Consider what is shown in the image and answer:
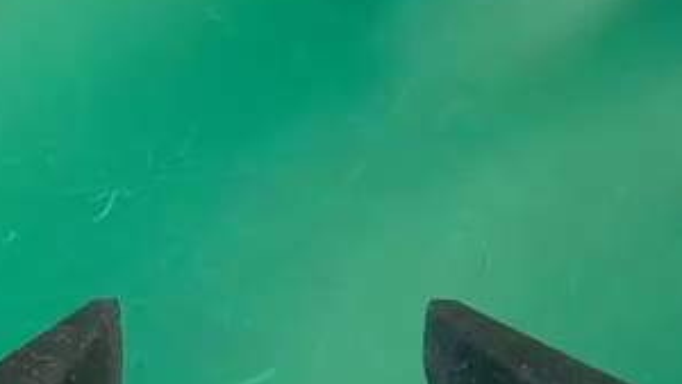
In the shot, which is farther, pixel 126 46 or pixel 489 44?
pixel 489 44

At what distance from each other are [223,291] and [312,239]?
5.4 cm

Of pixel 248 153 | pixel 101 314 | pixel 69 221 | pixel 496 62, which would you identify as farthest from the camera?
pixel 496 62

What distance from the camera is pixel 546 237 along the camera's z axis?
0.42 meters

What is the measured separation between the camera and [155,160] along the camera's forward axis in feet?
1.21

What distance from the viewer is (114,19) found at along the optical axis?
1.292ft

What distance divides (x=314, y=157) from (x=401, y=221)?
0.06 m

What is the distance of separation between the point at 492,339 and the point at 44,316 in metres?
0.28

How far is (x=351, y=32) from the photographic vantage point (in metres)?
0.44

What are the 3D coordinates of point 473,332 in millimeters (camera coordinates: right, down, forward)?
(16, 18, 96)

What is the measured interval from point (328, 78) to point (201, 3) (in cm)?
8.4

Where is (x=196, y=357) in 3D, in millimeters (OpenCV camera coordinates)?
(-68, 78, 339)

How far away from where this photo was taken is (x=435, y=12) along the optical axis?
0.46 m

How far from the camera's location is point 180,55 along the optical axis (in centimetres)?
39.7

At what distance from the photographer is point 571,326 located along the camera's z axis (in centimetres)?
40.5

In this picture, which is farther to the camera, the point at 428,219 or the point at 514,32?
the point at 514,32

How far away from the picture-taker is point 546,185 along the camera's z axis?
435mm

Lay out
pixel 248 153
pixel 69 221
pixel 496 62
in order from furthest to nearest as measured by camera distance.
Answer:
1. pixel 496 62
2. pixel 248 153
3. pixel 69 221

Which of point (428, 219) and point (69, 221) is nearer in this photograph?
point (69, 221)

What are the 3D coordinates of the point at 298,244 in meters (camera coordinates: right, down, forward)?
(-0.023, 0.027, 0.377)

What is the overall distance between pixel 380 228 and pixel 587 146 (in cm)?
14.1

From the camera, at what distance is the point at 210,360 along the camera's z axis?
0.34m

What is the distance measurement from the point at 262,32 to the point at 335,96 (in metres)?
0.06
